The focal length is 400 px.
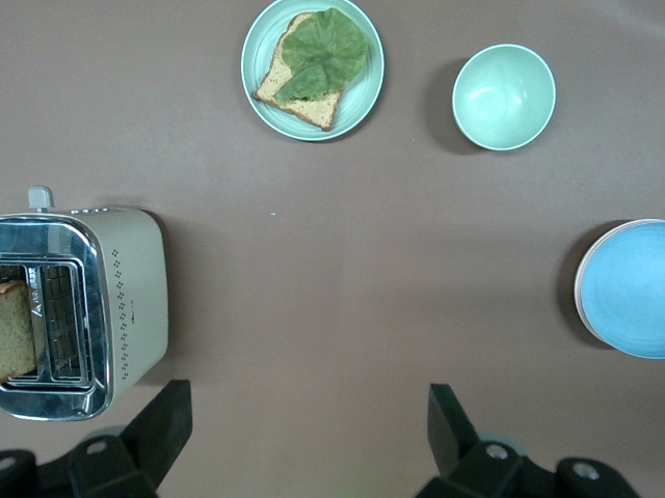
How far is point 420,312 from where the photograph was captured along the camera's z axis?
0.63 meters

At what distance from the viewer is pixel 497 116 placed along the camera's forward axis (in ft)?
1.87

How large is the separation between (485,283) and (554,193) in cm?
16.7

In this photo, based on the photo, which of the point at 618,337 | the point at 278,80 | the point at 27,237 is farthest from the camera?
the point at 618,337

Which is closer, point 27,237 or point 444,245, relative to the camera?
point 27,237

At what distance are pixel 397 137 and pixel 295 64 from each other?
0.17 meters

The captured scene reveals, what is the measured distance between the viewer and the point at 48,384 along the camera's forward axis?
0.48 m

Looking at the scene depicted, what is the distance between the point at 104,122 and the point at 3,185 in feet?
0.62

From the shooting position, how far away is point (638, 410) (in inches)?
25.36

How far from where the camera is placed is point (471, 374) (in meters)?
0.64

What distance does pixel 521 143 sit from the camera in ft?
1.82

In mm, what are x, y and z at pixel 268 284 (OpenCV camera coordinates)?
(-105, 49, 628)

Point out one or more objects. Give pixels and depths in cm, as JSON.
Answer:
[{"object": "beige plate", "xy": [578, 296], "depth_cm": 59.0}]

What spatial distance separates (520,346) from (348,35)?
52.9 cm

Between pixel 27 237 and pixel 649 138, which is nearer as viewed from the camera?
pixel 27 237

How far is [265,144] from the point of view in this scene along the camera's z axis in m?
0.60

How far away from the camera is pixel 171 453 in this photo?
13.5 centimetres

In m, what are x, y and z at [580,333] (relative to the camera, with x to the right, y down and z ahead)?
(0.384, 0.126, 0.627)
